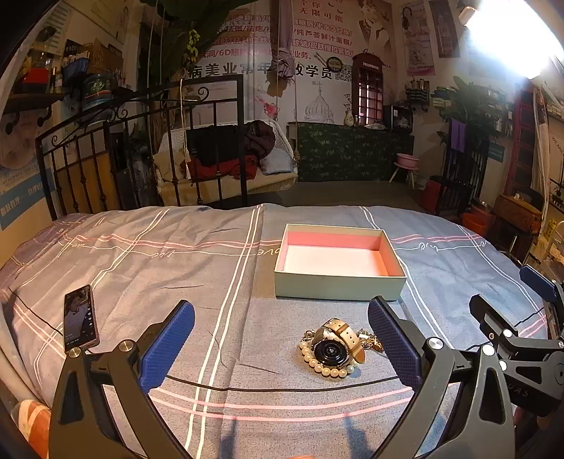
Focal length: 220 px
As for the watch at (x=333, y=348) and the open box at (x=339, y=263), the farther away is the open box.
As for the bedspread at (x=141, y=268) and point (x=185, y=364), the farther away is the bedspread at (x=141, y=268).
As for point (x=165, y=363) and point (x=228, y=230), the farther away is point (x=228, y=230).
